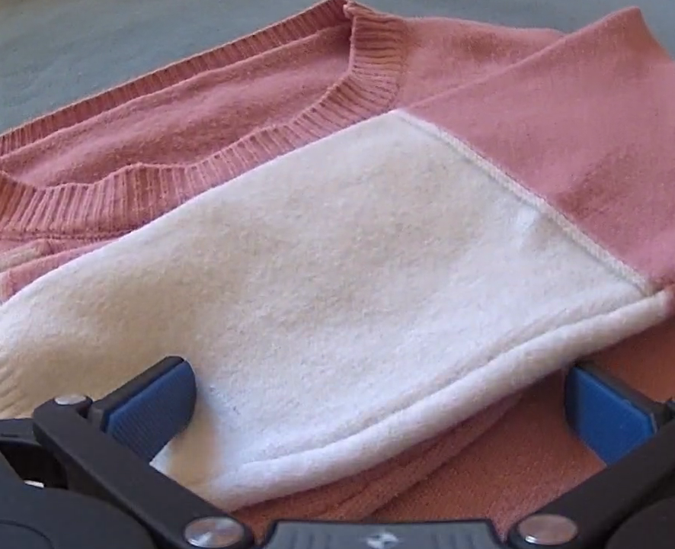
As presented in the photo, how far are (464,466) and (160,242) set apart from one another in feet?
0.356

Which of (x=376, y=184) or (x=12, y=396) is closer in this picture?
(x=12, y=396)

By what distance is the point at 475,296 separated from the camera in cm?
15.6

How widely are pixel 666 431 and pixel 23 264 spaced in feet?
0.605

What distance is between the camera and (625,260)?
0.523 ft

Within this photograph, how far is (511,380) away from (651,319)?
0.051m

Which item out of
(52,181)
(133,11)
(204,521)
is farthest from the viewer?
(133,11)

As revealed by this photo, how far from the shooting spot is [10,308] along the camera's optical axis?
15.2cm

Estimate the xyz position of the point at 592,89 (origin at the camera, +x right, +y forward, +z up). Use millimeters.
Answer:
(116, 232, 84)

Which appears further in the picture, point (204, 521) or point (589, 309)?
point (589, 309)

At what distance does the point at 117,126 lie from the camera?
220 millimetres

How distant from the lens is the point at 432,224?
0.573 feet

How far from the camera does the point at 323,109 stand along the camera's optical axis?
0.725ft

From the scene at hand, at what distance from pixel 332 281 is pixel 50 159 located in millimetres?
136

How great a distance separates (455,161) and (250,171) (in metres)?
0.071

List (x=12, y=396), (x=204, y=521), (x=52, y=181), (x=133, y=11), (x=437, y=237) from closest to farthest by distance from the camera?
1. (x=204, y=521)
2. (x=12, y=396)
3. (x=437, y=237)
4. (x=52, y=181)
5. (x=133, y=11)

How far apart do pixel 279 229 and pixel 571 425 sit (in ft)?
0.334

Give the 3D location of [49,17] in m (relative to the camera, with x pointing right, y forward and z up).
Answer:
(-0.192, 0.309, 0.162)

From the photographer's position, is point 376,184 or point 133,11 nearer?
point 376,184

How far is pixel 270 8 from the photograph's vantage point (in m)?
0.302

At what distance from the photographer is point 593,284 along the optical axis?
0.508 feet

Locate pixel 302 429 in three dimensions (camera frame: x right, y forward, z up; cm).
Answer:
(-0.9, 13.3, -3.7)

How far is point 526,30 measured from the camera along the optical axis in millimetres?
271
